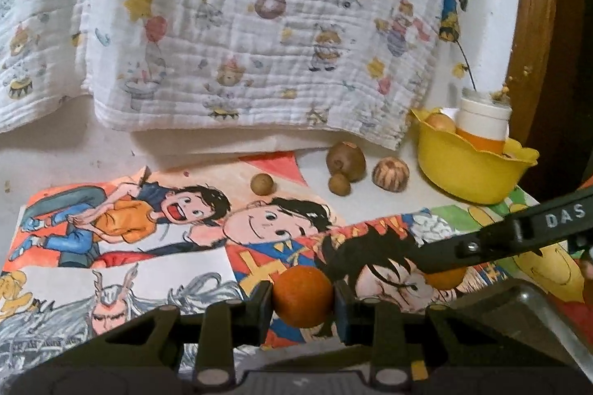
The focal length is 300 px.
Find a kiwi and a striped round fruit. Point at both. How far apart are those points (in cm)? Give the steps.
Kiwi: pixel (346, 161), depth ≈ 40.2 cm
Striped round fruit: pixel (391, 174), depth ≈ 40.0 cm
Offset across the image ≈ 6.5 cm
Depth offset = 40.2 - 40.0 = 0.2 cm
Straight-line distance = √(offset across the image² + depth offset²) = √(6.5² + 0.2²) = 6.5 cm
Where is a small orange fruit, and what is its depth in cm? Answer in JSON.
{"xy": [302, 292], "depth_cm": 13.9}
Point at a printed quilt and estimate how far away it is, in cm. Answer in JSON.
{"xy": [238, 34], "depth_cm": 28.3}
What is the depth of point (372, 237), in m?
0.314
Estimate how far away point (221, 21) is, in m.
0.266
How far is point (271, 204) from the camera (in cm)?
35.3
